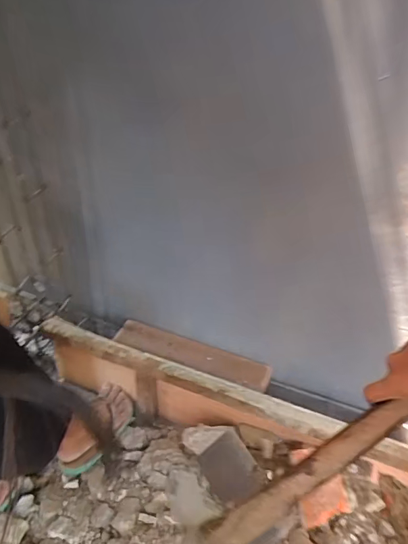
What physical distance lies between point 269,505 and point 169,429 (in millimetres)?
736

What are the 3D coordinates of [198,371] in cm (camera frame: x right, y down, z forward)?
(-1.4, 24.6, 107.2)

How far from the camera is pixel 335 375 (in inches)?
40.77

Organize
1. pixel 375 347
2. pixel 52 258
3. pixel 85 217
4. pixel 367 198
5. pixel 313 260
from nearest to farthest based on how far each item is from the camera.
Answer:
pixel 367 198
pixel 313 260
pixel 375 347
pixel 85 217
pixel 52 258

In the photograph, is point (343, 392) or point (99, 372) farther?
point (99, 372)

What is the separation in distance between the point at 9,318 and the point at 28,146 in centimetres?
61.5

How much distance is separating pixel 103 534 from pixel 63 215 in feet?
2.396

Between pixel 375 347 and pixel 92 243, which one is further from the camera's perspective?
pixel 92 243

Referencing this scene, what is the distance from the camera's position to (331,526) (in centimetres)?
91.9

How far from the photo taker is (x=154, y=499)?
3.235ft

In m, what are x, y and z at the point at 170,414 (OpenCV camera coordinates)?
(-0.093, 0.394, 1.204)

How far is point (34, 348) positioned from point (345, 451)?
1.121 meters

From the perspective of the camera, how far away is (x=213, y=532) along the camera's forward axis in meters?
0.544

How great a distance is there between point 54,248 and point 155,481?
639 mm

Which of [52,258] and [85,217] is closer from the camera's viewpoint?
[85,217]

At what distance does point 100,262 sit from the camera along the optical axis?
1148mm

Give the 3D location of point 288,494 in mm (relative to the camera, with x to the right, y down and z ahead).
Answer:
(99, 262, 512)

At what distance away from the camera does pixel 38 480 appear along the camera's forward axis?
1.117m

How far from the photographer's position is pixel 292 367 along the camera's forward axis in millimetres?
1073

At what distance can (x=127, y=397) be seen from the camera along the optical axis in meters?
1.226

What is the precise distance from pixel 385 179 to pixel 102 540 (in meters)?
0.930

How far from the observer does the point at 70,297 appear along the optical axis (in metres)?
1.266

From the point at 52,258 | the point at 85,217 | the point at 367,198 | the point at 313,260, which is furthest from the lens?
the point at 52,258
